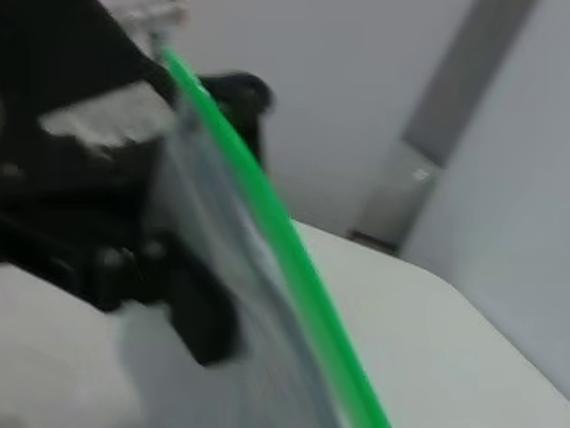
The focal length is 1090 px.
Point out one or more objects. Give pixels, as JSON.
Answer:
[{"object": "zipper", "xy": [347, 391]}]

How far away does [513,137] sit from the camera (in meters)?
0.80

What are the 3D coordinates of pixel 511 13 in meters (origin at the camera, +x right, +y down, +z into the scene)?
(0.178, -0.157, 0.872)

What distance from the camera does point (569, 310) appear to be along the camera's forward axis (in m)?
0.70

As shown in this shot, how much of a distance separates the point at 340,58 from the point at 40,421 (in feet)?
1.56

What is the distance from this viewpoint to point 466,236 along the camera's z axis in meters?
0.81

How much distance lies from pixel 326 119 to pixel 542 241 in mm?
184

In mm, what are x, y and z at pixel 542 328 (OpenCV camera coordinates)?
(167, 74, 710)

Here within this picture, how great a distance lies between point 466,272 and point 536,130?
0.11 meters

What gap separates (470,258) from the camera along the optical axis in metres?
0.80

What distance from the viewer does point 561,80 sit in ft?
2.56

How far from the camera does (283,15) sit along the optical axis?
77.0 centimetres

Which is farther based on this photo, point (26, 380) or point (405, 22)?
point (405, 22)

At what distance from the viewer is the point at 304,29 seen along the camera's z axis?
0.78 m

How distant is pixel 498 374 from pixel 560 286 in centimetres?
9.0

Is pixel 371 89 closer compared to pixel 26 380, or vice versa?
pixel 26 380

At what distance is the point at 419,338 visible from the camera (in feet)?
2.14
